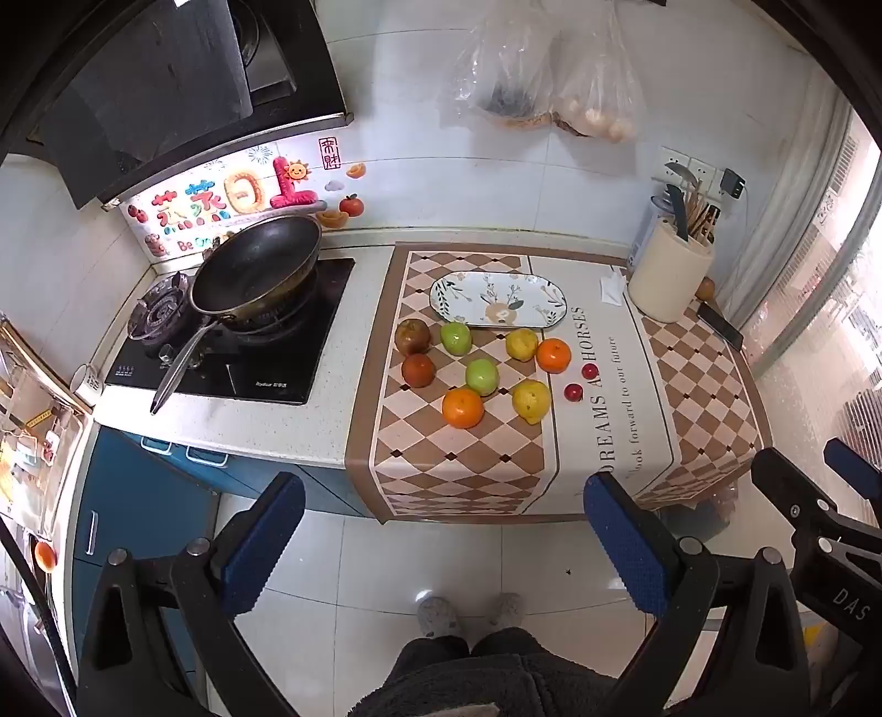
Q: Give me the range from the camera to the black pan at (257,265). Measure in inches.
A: 26.6 inches
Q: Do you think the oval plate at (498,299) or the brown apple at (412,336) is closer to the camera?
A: the brown apple
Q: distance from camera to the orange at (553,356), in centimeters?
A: 56.6 centimeters
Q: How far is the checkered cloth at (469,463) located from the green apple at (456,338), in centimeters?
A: 21.4 centimeters
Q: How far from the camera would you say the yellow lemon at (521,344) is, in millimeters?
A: 573 millimeters
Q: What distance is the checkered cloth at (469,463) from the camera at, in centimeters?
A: 50.3 centimeters
